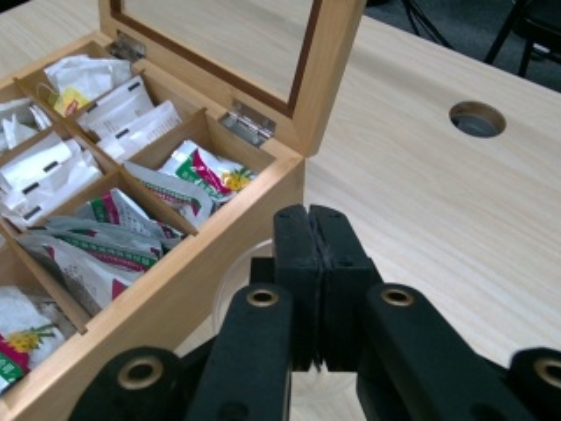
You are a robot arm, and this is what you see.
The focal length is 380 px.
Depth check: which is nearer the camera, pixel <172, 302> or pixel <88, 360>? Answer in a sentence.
Pixel <88, 360> is the nearer one.

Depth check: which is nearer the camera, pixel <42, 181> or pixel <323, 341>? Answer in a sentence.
Pixel <323, 341> is the nearer one.

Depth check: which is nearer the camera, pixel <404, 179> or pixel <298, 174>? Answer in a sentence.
Pixel <298, 174> is the nearer one.

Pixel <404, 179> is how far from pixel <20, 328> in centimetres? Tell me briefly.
Roughly 28.0 cm in a straight line.

